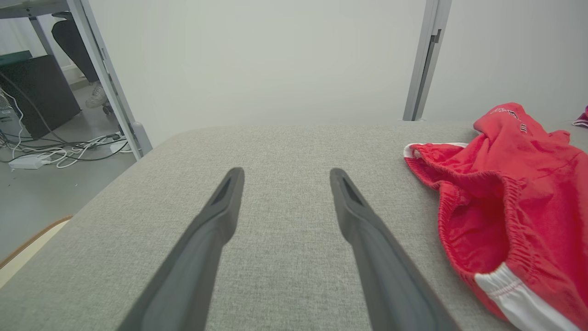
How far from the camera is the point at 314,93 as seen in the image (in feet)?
2.409

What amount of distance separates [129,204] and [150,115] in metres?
0.720

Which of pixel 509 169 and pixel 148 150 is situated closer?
pixel 509 169

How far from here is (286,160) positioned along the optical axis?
1.106 feet

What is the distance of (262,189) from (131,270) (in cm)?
14.9

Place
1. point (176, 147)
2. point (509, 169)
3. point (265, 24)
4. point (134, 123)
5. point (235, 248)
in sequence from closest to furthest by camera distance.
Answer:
1. point (235, 248)
2. point (509, 169)
3. point (176, 147)
4. point (265, 24)
5. point (134, 123)

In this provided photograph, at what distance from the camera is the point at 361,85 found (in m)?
0.703

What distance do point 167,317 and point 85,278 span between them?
0.231m

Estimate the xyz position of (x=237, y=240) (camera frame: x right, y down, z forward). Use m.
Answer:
(-0.054, 0.079, 0.220)

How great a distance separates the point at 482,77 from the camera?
0.654 metres

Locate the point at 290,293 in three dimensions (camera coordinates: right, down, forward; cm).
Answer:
(-0.3, 10.5, 17.5)

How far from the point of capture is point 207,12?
0.647m

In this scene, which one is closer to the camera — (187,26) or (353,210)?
(353,210)

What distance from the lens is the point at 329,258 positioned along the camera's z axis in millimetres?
197

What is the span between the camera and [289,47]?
671mm

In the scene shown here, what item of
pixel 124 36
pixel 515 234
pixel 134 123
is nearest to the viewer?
pixel 515 234

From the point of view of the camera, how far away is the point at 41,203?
0.958m

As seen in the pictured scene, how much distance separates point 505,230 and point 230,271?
0.230 meters

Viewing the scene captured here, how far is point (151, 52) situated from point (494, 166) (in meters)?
0.918

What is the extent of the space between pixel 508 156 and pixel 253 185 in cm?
30.3

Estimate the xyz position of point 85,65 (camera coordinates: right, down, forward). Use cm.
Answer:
(-140.6, -63.5, 147.0)

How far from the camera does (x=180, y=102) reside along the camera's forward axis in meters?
0.822

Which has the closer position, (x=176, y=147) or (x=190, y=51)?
(x=176, y=147)
